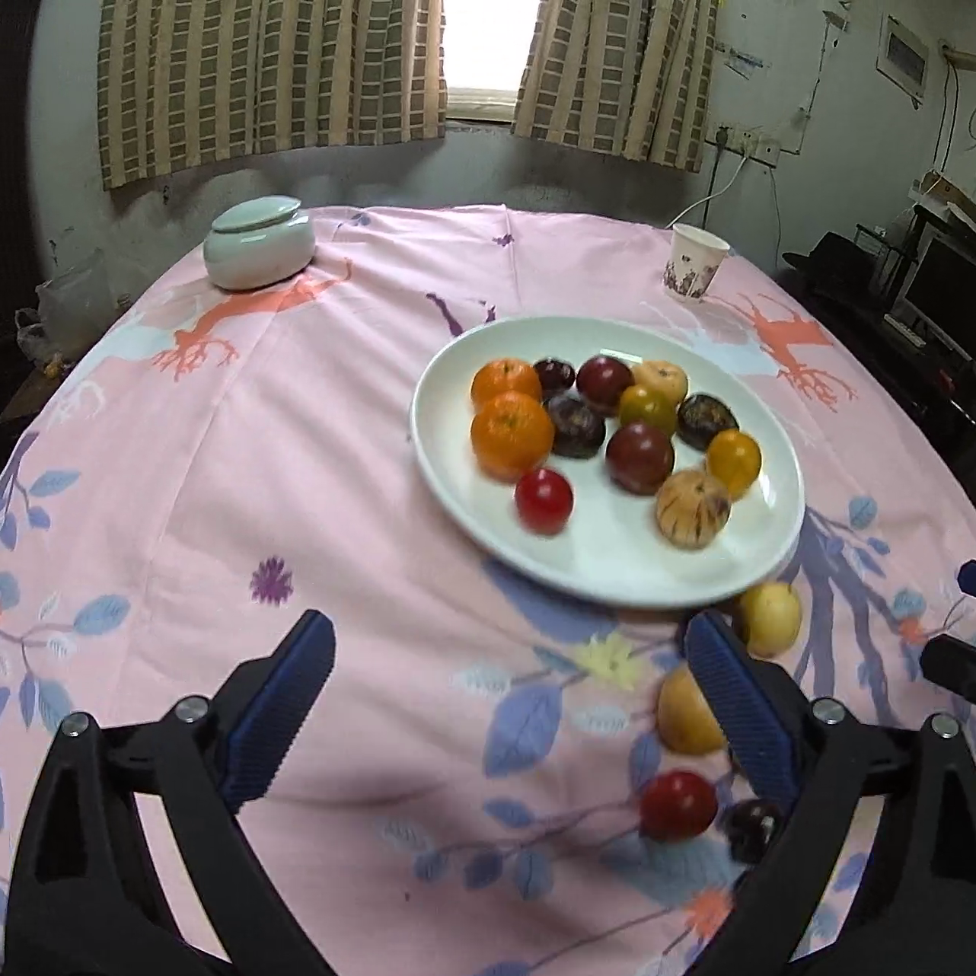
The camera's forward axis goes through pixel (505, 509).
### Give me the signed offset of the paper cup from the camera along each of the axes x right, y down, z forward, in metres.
(0.211, -0.260, 0.451)

